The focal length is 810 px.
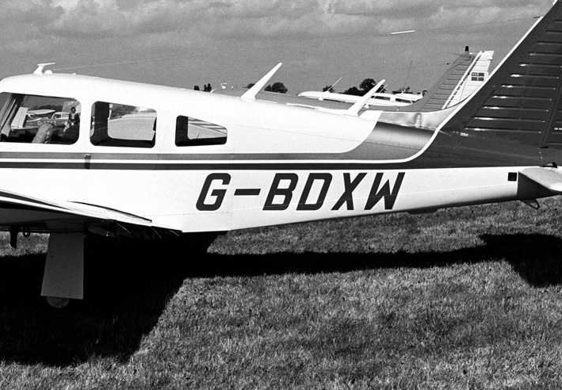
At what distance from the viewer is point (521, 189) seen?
26.9ft

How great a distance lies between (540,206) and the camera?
1237cm

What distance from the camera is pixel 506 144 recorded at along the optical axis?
835 cm

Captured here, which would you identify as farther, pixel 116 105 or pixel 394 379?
pixel 116 105

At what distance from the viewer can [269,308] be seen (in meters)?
7.28

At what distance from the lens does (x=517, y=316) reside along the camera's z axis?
272 inches

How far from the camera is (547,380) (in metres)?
5.65

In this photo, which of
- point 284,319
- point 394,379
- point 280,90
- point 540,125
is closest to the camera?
point 394,379

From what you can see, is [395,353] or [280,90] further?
[280,90]

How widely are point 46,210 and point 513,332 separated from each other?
12.3 ft

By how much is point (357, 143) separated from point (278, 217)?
1058 millimetres

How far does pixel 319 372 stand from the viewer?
577cm

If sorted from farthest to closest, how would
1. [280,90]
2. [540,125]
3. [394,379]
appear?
[280,90], [540,125], [394,379]

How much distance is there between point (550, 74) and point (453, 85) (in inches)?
565

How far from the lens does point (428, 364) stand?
19.4 feet

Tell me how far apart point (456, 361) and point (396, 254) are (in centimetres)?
341

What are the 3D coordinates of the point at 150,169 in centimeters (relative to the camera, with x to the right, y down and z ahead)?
(-124, -24, 762)

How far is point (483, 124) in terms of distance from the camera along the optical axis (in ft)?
27.5

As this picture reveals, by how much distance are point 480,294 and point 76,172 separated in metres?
3.89

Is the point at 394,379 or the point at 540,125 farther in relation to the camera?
the point at 540,125

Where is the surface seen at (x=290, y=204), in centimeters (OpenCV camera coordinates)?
(9, 10, 793)

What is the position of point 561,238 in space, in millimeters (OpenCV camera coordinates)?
(3344, 522, 10061)

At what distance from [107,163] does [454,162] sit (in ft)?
11.1
